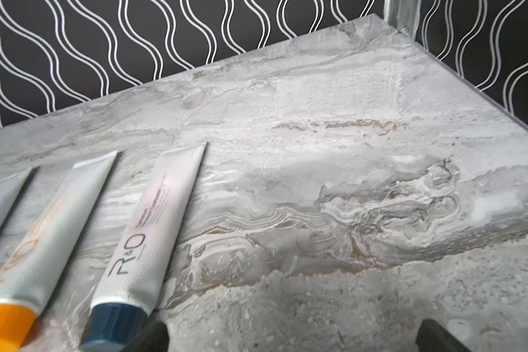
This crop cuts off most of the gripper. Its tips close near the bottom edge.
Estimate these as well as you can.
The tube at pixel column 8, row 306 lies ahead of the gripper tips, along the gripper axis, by 4.9 cm.
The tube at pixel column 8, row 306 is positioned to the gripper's left.
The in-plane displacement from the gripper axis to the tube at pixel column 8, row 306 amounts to 18.4 cm to the left and 4.5 cm down.
